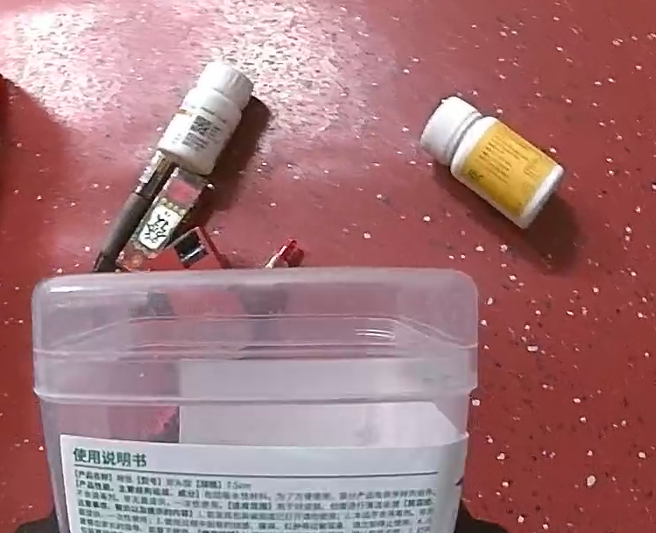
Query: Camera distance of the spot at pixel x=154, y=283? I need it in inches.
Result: It's 2.9 in away.
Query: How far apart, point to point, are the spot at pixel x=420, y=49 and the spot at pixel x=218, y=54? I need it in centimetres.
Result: They're about 11.9 cm apart.
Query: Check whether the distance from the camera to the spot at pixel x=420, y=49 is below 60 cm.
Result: Yep
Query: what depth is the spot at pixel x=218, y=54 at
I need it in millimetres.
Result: Approximately 305 mm.
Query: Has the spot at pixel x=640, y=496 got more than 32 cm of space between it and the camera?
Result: Nope
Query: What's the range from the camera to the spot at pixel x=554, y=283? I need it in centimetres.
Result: Somewhere near 24.2 cm.
